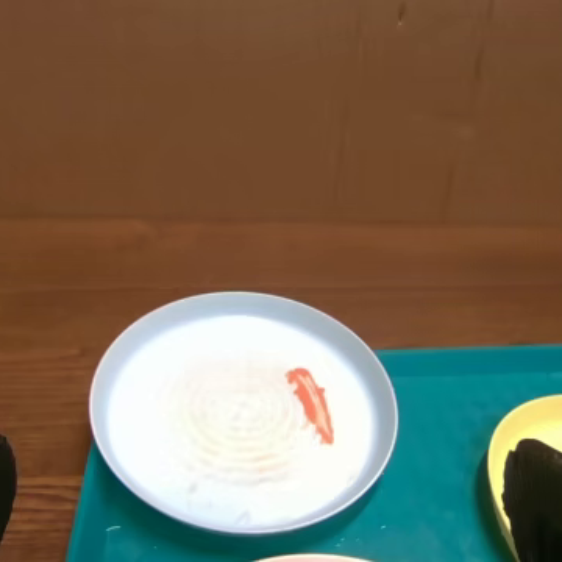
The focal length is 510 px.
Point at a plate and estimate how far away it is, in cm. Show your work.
Pixel: (244, 405)
Edge pixels: (89, 412), (395, 412)
Size in the image = 395 − 89 = 306 px
Real size ≈ 17.9 cm
Depth = focal length × real size / size in the image = 510 × 17.9 / 306 = 29.8 cm
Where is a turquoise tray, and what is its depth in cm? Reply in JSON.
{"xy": [423, 515], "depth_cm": 27.4}
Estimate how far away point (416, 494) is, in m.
0.286
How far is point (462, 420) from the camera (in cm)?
33.9
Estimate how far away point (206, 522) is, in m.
0.257
